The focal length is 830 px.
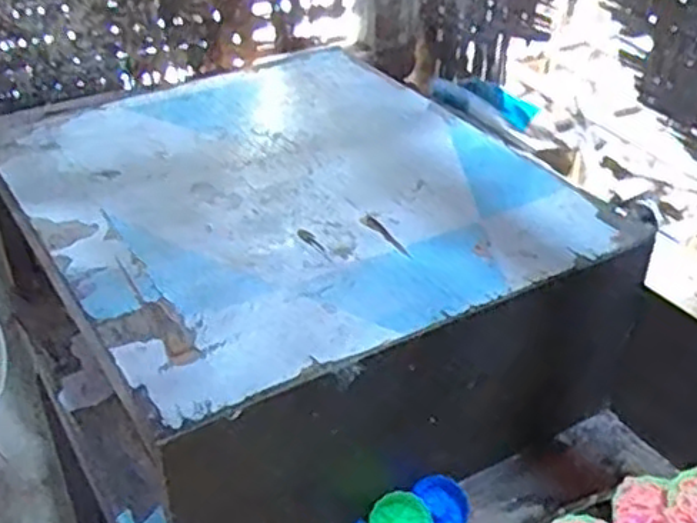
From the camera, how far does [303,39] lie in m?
1.448

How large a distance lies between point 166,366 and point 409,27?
0.943 meters

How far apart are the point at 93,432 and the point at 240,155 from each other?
1.183 feet

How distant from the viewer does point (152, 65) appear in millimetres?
1335

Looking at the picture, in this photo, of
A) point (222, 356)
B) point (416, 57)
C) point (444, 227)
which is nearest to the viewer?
point (222, 356)

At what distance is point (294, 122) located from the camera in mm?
1034

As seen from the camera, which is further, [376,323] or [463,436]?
[463,436]

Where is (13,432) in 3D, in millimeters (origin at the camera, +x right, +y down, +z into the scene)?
(-572, 291, 1368)

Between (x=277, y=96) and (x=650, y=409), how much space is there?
60.4 cm

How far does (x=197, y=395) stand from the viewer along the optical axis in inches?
24.95

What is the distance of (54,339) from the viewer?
3.370ft

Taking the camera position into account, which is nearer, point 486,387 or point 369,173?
point 486,387

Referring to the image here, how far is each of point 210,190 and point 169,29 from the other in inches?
21.05

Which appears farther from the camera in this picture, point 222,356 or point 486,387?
point 486,387

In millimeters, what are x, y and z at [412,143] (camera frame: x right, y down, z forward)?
(74, -137, 985)

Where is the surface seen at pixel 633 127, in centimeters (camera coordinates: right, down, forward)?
(42.3, -19.7, 127.0)

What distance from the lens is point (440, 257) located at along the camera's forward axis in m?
0.804

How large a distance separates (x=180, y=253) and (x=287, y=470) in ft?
0.794

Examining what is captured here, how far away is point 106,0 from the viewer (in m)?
1.255

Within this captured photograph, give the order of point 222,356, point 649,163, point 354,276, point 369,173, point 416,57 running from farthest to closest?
point 416,57 > point 649,163 > point 369,173 > point 354,276 > point 222,356

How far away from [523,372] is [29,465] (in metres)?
0.986

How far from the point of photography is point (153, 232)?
835 mm

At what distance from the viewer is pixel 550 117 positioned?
130.2 centimetres
